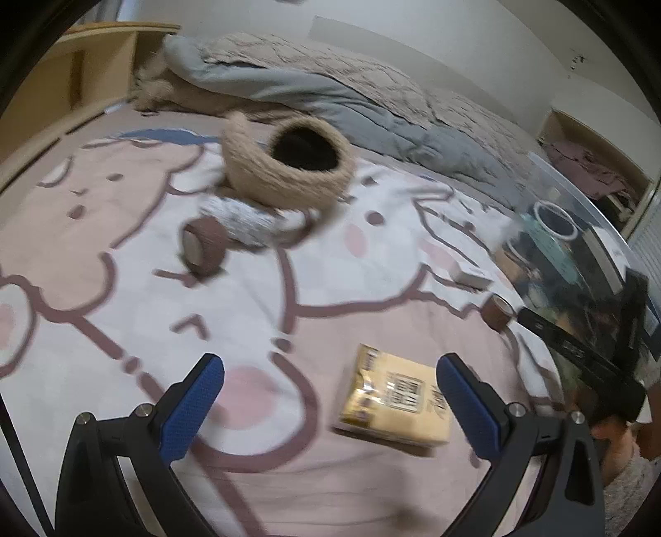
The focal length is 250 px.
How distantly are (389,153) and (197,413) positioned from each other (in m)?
0.68

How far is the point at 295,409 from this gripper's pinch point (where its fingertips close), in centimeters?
4.8

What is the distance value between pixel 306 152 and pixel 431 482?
0.35 meters

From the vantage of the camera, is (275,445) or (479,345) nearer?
(275,445)

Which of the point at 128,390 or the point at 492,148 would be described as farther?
the point at 492,148

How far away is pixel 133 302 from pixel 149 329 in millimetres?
31

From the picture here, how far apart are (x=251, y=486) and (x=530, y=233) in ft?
1.42

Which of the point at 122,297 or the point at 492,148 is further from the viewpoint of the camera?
the point at 492,148

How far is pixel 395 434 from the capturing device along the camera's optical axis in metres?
0.13

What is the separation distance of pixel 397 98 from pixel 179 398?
2.515 ft

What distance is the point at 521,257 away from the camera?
0.31m

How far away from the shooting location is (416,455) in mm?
133

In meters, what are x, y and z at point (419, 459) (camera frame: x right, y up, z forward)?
(0.061, -0.117, 0.131)

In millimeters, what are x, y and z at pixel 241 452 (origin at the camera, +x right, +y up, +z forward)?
(-48, -94, 114)

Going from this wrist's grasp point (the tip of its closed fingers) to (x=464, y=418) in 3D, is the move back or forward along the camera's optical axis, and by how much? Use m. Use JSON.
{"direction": "back", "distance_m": 0.053}

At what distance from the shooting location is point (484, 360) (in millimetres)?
208

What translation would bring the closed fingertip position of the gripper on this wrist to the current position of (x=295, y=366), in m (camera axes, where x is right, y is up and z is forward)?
(-0.021, -0.020, 0.031)

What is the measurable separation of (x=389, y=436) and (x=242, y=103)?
705mm

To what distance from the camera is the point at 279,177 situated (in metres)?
0.20

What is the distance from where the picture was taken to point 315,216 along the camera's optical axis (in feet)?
0.91

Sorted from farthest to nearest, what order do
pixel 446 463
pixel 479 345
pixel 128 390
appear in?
pixel 479 345, pixel 446 463, pixel 128 390

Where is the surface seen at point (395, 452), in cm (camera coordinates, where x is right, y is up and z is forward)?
(4.4, -10.9, 13.3)

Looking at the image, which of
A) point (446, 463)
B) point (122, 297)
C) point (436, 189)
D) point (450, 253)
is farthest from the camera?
point (436, 189)

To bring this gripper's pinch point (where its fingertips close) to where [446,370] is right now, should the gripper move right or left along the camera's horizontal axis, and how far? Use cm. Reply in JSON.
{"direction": "right", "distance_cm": 5.3}

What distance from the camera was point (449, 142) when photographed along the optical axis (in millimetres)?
601

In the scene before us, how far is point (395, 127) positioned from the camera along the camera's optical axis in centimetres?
56.4

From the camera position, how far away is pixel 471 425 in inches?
2.81
